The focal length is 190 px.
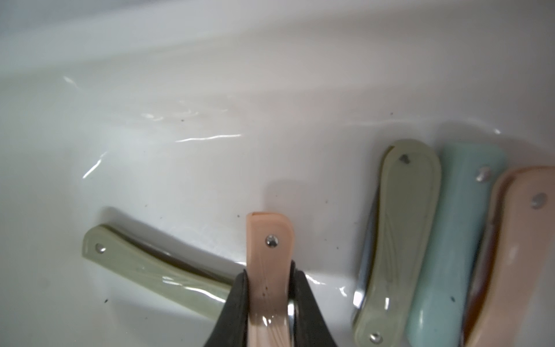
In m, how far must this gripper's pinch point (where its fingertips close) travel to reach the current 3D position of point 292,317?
0.015

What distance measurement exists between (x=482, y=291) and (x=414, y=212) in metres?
0.043

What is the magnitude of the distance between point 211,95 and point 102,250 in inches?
3.94

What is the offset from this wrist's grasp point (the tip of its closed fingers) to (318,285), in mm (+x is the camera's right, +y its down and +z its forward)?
(25, 6, 10)

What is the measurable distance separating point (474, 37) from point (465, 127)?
1.28 inches

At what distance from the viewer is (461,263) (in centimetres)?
8.2

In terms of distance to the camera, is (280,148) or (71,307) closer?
(280,148)

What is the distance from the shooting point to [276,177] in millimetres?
97

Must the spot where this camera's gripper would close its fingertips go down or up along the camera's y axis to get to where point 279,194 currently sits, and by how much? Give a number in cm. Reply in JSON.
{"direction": "up", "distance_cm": 4.1}

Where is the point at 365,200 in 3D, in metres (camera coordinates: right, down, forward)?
(0.046, 0.012, 0.094)

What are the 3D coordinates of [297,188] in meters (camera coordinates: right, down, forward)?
(0.013, 0.007, 0.096)

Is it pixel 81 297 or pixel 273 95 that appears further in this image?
pixel 81 297

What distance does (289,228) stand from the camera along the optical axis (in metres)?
0.093

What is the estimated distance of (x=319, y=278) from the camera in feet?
0.342

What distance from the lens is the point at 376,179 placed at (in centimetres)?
9.1

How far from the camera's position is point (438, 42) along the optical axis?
0.078 m

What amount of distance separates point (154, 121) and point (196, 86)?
0.092 feet

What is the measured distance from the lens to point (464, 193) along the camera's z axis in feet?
0.254

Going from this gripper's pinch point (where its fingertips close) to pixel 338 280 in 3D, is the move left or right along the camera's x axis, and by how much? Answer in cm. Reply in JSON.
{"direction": "right", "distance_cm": 3.6}

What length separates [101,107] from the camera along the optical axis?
0.098 meters

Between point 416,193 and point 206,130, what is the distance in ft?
0.318

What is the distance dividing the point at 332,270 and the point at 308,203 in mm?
37

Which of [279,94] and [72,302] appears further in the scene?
[72,302]

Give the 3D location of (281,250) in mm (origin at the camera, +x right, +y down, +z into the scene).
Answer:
(5, 33, 91)

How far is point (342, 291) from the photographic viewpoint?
10.4 centimetres
